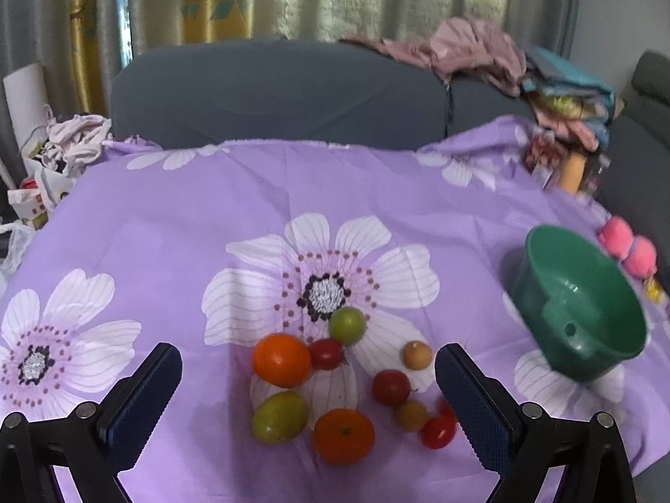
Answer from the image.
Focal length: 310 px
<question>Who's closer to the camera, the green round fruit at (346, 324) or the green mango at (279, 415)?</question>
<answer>The green mango.</answer>
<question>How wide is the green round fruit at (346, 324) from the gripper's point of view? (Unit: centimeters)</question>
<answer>~3.2 centimeters.</answer>
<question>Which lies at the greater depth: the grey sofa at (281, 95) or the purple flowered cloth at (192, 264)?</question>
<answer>The grey sofa.</answer>
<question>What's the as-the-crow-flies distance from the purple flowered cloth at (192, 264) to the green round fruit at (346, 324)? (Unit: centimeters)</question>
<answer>~17.4 centimeters.</answer>
